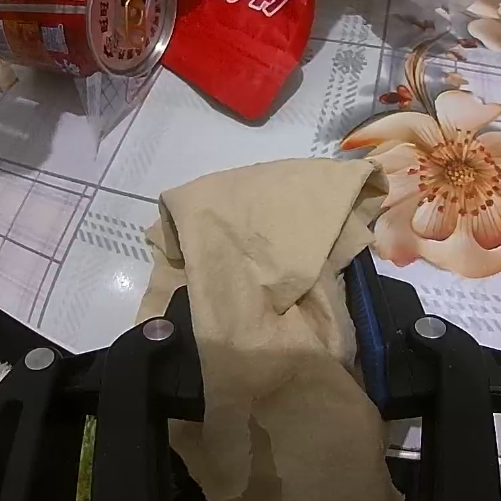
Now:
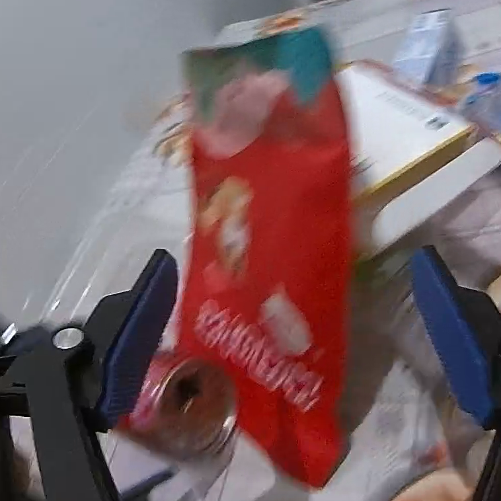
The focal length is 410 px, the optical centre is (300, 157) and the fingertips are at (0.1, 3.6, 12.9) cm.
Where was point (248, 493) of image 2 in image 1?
[163, 132]
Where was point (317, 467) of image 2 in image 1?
[262, 91]
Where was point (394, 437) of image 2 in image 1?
[353, 73]
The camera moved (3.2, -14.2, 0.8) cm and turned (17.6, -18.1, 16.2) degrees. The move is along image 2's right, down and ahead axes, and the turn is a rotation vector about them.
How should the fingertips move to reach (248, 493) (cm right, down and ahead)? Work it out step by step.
Match in image 1: (163, 132)
Lens distortion: too large to triangulate
Estimated depth ≈ 17.7 cm
Right of the camera ≈ -3.0 cm
Down from the camera ≈ 19.5 cm
From the fingertips = (right, down, depth) - fingertips = (-3.0, 19.5, 17.7) - (0.1, 3.6, 12.9) = (-3.1, 15.9, 4.8) cm
Would closing now pinch that exact spot? no
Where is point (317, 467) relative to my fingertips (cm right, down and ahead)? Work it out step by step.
Match in image 1: (262, 91)
Lens distortion: too large to triangulate
Estimated depth ≈ 16.2 cm
Right of the camera ≈ 0.9 cm
Down from the camera ≈ 15.5 cm
From the fingertips = (right, down, depth) - fingertips = (0.9, 15.5, 16.2) - (0.1, 3.6, 12.9) = (0.8, 11.9, 3.3) cm
Would closing now pinch that exact spot? no
